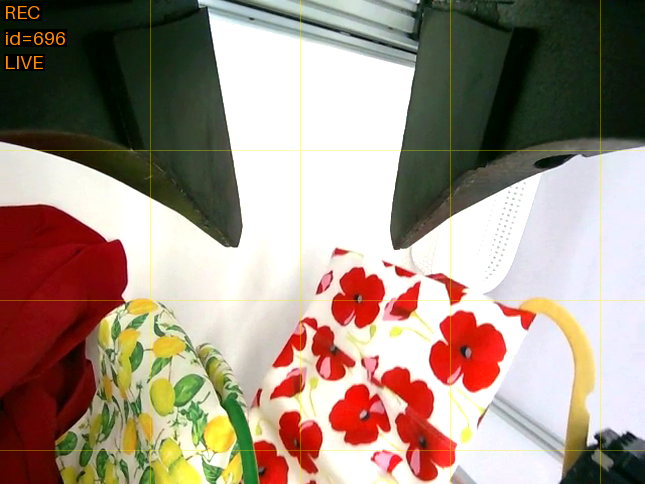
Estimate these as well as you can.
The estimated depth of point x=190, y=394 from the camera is 239 mm.
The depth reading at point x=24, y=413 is 281 mm.
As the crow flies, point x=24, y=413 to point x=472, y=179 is 349 mm.
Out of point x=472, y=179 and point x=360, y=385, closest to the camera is point x=472, y=179.
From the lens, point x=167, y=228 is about 528 mm away.
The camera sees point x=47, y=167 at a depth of 426 mm.
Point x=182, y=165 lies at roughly 91 mm from the camera.
